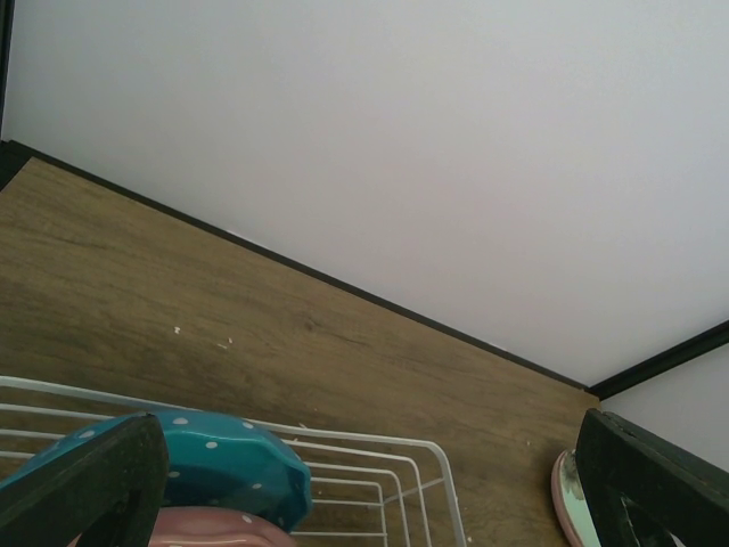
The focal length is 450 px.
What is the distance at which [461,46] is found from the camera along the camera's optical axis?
47.8 centimetres

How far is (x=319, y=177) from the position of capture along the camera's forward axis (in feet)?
1.93

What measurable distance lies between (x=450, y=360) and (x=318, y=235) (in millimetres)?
309

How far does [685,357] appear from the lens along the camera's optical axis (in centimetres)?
91.9

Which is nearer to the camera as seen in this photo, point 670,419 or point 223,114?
point 223,114

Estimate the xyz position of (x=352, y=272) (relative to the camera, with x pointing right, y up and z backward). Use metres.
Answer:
(-0.027, 0.007, -0.723)

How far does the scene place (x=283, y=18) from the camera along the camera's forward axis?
45.0cm

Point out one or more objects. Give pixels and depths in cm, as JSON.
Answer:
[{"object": "teal plate", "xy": [221, 460], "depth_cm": 29.4}]

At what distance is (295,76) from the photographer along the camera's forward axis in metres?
0.49

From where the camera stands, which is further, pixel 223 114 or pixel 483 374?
pixel 483 374

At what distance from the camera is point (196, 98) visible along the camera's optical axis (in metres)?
0.51

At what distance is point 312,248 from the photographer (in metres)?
0.68

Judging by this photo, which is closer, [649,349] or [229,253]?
[229,253]

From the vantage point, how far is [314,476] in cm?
49.1

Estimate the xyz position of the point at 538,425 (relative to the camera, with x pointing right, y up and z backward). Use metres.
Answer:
(0.304, -0.266, -0.797)

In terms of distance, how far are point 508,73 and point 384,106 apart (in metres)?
0.14

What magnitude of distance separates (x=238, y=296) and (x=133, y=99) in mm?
258

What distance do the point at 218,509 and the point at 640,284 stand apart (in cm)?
78.6
